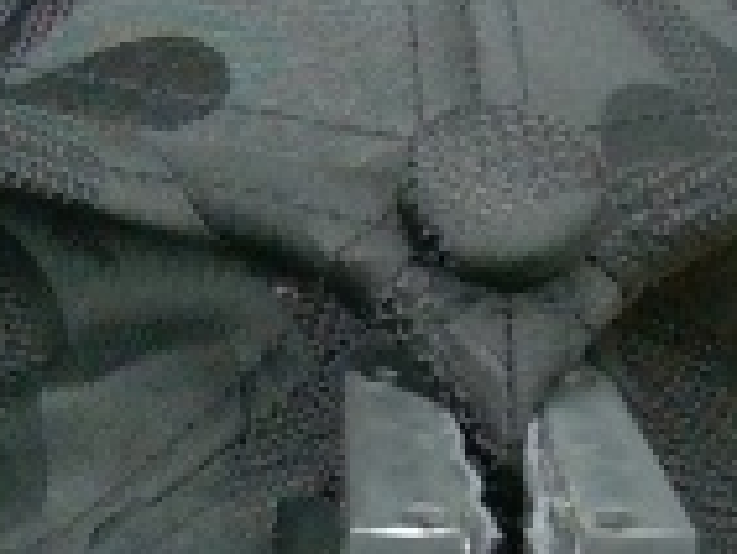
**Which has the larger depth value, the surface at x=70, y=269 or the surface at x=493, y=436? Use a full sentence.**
From the camera's viewpoint, the farther of the surface at x=70, y=269 and the surface at x=493, y=436 is the surface at x=70, y=269.

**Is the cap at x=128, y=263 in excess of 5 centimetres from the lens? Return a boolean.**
True

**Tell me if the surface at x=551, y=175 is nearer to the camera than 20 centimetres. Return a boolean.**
True

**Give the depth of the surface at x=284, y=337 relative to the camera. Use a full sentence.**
The camera sees the surface at x=284, y=337 at a depth of 11.0 centimetres.

